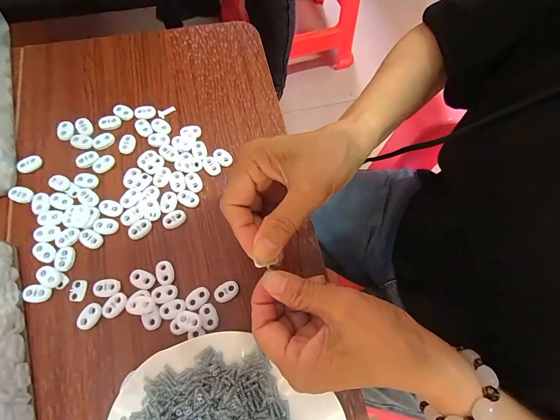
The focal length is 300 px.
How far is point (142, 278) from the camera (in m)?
0.273
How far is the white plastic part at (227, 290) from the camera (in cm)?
27.5
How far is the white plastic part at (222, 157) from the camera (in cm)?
32.5
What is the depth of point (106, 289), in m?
0.269
